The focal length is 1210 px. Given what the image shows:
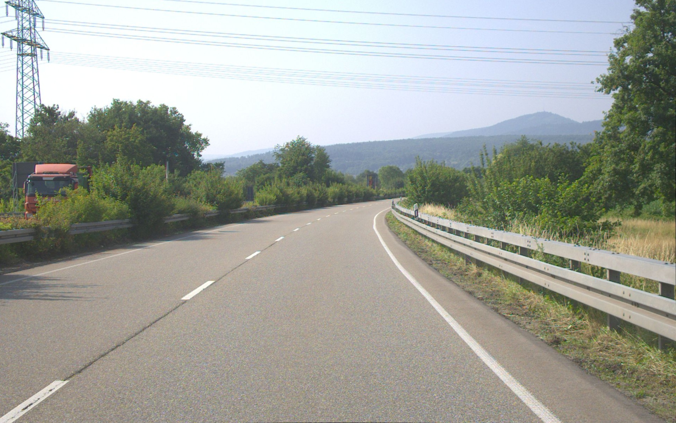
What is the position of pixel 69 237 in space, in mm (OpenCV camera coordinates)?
(-7171, 812, 32458)

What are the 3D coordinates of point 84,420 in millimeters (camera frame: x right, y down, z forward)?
(-1748, 1471, 8398)

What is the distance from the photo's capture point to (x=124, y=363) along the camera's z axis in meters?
11.2

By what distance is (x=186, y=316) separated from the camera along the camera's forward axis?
622 inches

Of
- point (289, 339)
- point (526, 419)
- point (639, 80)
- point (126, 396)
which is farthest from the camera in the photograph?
point (639, 80)

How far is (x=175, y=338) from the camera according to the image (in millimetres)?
13211

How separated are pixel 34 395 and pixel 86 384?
2.04ft

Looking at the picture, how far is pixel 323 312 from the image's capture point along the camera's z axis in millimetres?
16520

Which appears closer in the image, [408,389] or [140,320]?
[408,389]

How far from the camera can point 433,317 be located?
15703 mm

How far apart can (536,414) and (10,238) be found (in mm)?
20402

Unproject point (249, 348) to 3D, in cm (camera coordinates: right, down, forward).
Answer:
(-89, 144, 1242)

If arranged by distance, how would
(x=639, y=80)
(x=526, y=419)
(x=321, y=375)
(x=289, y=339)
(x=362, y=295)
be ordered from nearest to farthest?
(x=526, y=419)
(x=321, y=375)
(x=289, y=339)
(x=362, y=295)
(x=639, y=80)

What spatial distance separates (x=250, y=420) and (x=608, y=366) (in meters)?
4.22

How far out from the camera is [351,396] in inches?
373

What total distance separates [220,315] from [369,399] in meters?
6.94

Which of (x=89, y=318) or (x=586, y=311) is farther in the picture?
(x=89, y=318)

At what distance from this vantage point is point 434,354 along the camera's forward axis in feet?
39.0

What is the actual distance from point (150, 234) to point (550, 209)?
14419 mm

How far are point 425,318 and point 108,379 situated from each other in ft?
20.2

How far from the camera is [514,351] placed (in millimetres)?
12196

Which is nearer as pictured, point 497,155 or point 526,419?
point 526,419

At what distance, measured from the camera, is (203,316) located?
623 inches
